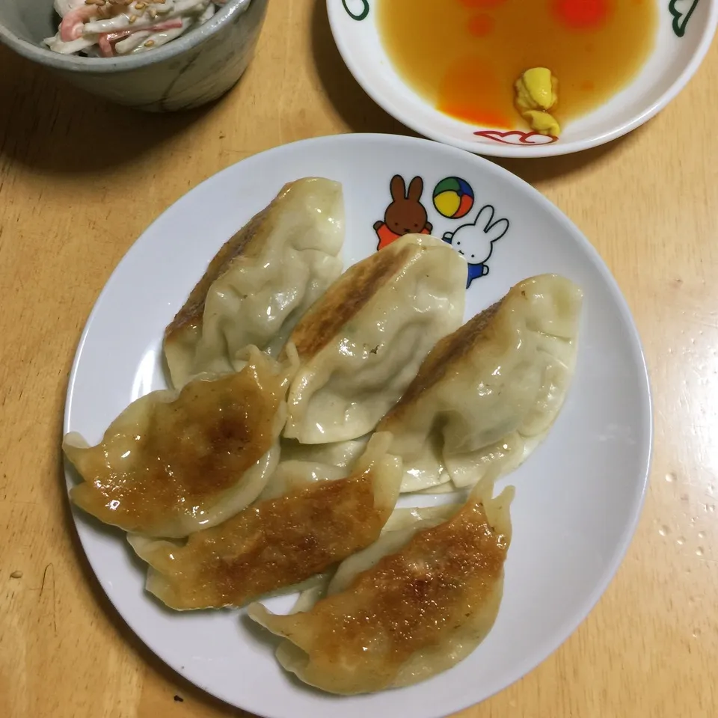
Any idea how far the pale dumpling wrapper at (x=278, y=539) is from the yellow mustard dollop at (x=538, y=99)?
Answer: 6.6 inches.
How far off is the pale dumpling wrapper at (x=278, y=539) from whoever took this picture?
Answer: 10.7 inches.
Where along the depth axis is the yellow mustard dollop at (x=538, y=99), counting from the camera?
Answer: 12.5 inches.
